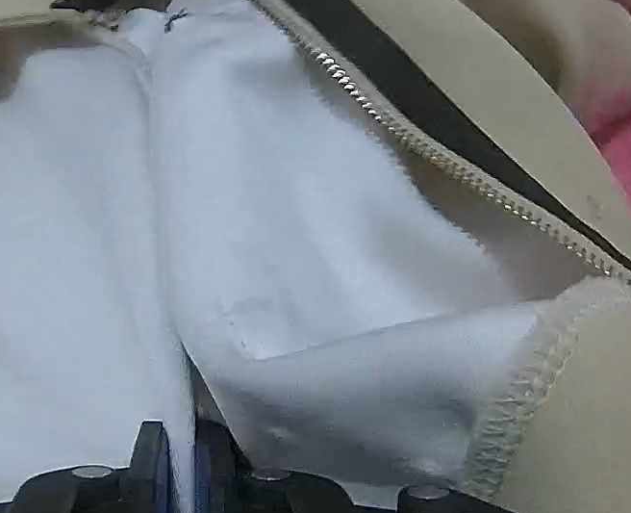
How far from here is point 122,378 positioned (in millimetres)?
143

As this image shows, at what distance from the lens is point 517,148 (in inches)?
6.09

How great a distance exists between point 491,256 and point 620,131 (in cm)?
13.9

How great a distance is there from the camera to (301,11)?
174mm

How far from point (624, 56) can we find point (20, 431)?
0.222m

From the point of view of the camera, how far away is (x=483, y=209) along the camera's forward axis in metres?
0.148

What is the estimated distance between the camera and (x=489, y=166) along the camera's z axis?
0.146 meters

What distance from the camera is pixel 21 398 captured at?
14.2 centimetres

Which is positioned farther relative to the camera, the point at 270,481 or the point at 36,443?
the point at 36,443

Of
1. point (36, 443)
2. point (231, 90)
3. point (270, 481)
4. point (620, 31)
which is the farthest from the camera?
point (620, 31)

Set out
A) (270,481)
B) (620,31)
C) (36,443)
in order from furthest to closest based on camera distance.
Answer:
1. (620,31)
2. (36,443)
3. (270,481)

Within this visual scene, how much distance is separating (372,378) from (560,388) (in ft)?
0.096

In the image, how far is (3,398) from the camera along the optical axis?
143mm

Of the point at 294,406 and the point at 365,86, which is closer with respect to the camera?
the point at 294,406

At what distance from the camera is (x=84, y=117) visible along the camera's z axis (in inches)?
7.83

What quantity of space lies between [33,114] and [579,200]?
15.5 cm

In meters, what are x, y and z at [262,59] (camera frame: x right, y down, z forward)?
(-0.012, -0.047, 0.169)

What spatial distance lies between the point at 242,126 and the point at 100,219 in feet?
0.152

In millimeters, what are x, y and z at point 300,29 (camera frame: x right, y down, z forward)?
(-2, -55, 170)

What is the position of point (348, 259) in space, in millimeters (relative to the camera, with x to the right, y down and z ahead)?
(7, 1, 143)

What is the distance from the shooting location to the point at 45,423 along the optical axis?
0.451 feet
